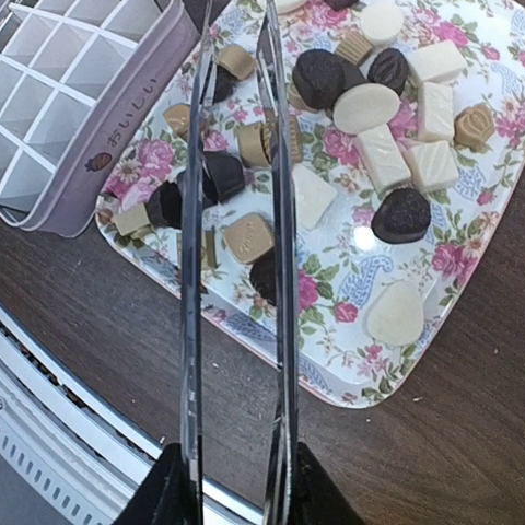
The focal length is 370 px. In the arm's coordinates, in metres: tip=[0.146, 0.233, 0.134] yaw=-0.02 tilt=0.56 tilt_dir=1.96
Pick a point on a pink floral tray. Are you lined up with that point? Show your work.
Pink floral tray: pixel (508, 46)
Going straight down, the gripper lands at: (287, 370)
Error right in the image: about 0.171 m
Error up in the image: about 0.206 m
Image right, in the arm's axes = (cos(yaw), sin(yaw)) = (cos(-0.02), sin(-0.02)) = (1.000, -0.020)
Image up, in the arm's axes = (-sin(yaw), cos(yaw)) = (0.020, 1.000)
Move = error right * image right + error up * image up = 0.171 * (1.000, -0.020) + 0.206 * (0.020, 1.000) = (0.175, 0.203) m
New position = tip + move = (0.146, 0.233) + (0.175, 0.203) = (0.321, 0.436) m
Length of the move = sqrt(0.175^2 + 0.203^2) = 0.268 m
Lined up (within 0.02 m)? 0.268 >= 0.02, so no
